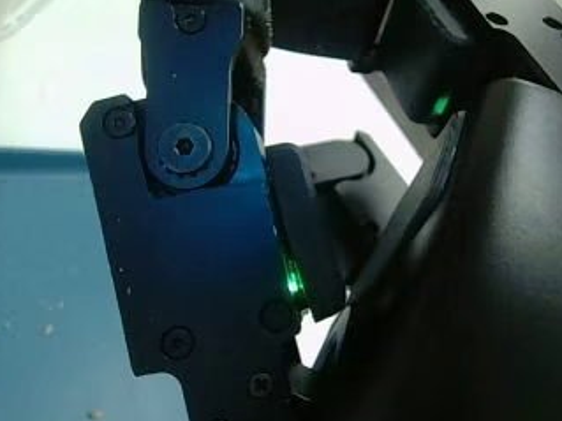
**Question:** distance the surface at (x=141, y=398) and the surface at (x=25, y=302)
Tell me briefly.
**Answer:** About 64 millimetres.

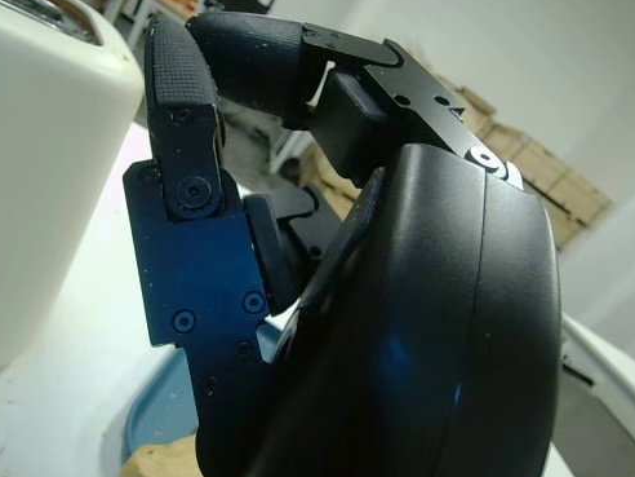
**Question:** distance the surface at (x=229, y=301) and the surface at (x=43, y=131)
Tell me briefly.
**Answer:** About 111 millimetres.

